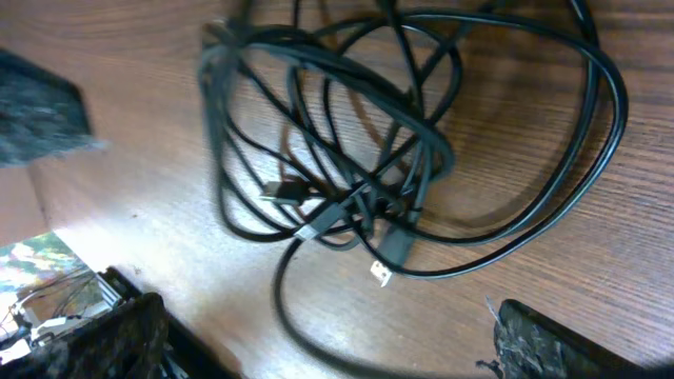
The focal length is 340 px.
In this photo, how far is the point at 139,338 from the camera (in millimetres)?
81

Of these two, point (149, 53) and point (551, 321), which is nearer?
point (551, 321)

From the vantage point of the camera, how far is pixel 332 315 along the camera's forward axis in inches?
8.82

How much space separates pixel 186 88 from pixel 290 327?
7.64 inches

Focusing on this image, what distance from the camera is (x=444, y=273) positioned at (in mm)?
158

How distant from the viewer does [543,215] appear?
128 mm

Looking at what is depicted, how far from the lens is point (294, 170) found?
204mm

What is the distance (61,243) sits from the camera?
2182 millimetres

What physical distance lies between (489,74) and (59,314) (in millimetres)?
2533

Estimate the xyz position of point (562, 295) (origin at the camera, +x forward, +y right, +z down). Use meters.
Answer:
(0.132, 0.089, 0.042)

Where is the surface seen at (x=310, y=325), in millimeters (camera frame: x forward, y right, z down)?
(243, -17, 98)

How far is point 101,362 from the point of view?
68mm

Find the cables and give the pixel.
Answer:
(368, 158)

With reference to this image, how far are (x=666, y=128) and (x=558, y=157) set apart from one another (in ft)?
0.091

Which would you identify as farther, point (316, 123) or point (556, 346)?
point (316, 123)

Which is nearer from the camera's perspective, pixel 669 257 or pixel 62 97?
pixel 62 97

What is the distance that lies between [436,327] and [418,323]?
0.010 metres

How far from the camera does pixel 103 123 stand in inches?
14.48
